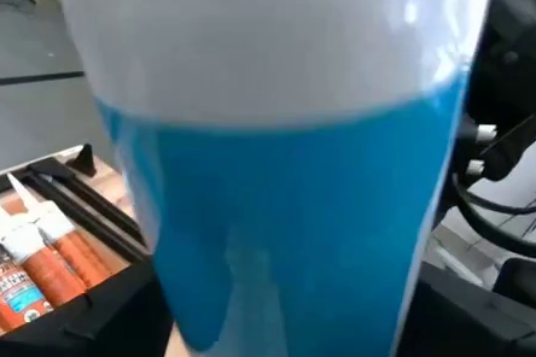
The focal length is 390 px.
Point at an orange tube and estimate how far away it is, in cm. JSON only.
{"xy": [46, 268], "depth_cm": 47.9}
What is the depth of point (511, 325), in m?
0.061
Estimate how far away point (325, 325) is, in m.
0.067
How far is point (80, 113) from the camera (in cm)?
266.6
